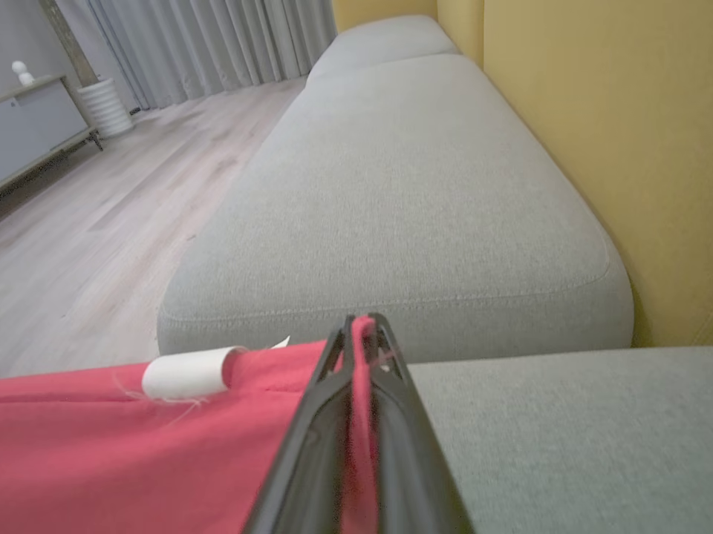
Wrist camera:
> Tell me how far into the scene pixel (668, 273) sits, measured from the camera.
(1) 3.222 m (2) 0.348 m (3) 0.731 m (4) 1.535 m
(2)
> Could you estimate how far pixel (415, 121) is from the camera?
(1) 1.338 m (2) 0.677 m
(2)
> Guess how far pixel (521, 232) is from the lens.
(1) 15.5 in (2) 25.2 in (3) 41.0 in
(1)
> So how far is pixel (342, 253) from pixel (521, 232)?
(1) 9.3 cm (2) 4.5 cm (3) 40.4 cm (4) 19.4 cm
(4)
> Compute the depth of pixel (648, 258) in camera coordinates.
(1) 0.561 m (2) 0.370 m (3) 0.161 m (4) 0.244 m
(2)
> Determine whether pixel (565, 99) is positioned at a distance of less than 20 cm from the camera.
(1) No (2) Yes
(1)
